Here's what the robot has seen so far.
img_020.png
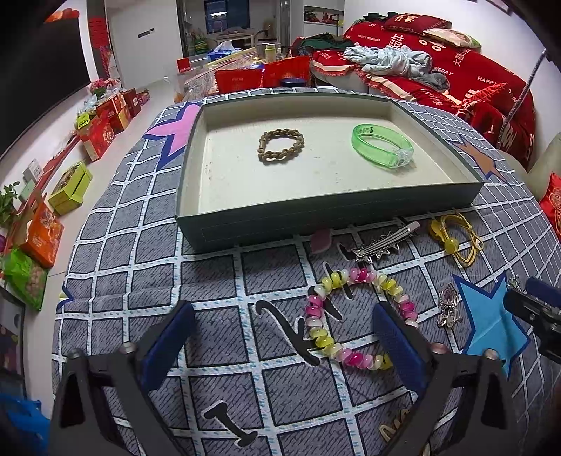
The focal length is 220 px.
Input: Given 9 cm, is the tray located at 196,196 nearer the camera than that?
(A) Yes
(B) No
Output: (B)
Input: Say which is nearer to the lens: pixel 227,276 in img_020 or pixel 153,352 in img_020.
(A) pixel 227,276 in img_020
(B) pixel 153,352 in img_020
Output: (B)
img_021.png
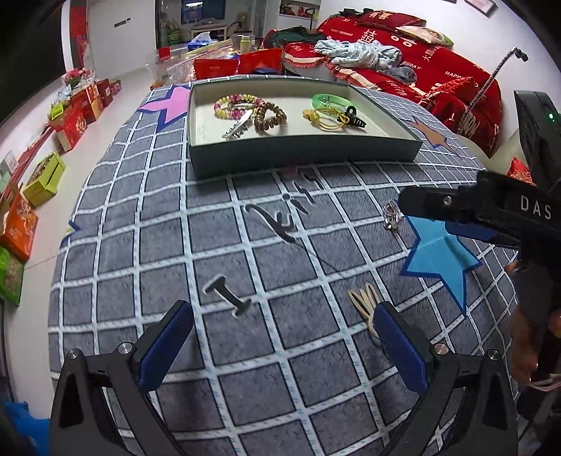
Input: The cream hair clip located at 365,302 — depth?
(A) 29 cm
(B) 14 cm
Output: (B)
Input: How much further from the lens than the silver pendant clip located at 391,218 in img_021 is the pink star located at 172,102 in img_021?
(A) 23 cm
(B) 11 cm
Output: (B)
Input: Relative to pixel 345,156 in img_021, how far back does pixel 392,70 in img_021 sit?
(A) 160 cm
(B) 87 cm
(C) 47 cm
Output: (B)
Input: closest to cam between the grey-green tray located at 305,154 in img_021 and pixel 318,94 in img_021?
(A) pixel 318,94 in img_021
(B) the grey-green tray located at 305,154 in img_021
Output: (B)
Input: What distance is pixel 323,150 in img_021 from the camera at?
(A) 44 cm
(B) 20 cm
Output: (B)
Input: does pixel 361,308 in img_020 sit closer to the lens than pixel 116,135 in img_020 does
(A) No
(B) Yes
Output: (B)
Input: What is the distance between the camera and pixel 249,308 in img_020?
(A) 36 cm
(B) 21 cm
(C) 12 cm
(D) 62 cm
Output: (C)
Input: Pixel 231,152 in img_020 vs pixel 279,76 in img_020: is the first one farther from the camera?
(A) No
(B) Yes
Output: (A)
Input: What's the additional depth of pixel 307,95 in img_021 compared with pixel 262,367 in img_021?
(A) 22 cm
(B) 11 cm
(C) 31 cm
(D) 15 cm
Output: (A)
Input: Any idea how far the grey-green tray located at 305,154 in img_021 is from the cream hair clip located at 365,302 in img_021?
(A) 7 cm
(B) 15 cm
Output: (B)
